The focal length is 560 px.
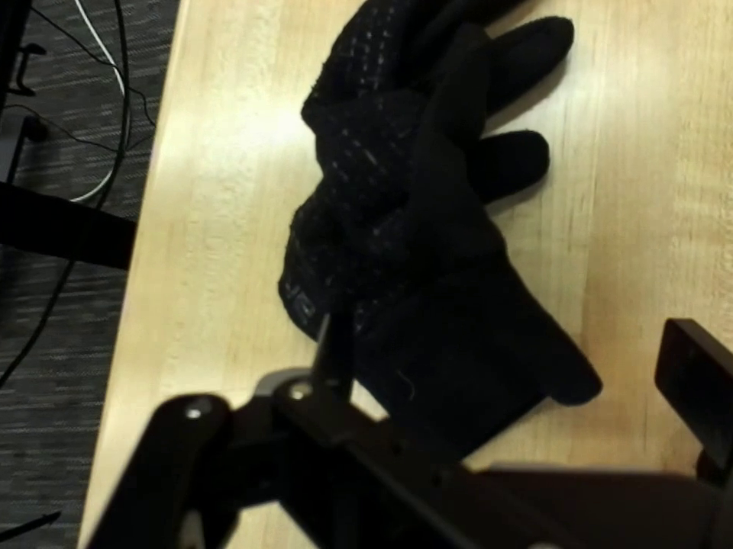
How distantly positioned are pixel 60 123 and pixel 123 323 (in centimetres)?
146.6

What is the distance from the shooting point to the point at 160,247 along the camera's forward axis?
23.9 centimetres

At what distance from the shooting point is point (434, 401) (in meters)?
0.191

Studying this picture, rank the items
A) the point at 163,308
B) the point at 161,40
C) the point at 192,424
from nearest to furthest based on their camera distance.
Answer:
the point at 192,424
the point at 163,308
the point at 161,40

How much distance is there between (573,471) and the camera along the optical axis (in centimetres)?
9.3

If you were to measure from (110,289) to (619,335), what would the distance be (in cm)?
138.6

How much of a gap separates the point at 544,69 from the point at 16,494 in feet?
5.276

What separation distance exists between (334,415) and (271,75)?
0.570 ft

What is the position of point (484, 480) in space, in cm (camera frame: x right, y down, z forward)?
(1.7, 3.0, 8.1)

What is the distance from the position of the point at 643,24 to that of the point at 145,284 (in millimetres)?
218

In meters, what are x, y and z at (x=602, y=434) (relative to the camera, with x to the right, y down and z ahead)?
(0.080, 0.054, 0.185)

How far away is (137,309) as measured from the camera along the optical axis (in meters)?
0.238

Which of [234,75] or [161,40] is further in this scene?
[161,40]

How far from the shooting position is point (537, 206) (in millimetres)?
200

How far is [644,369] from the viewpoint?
184 millimetres

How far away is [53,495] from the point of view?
53.82 inches

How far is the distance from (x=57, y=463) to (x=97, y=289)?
419 millimetres

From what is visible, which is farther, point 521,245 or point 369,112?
point 521,245

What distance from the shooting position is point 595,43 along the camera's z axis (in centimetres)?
20.2

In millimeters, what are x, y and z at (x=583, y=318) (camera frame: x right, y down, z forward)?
(76, 15, 191)

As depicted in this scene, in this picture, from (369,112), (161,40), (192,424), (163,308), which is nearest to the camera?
(192,424)

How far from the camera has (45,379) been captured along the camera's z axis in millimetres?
1405

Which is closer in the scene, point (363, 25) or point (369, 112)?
point (369, 112)
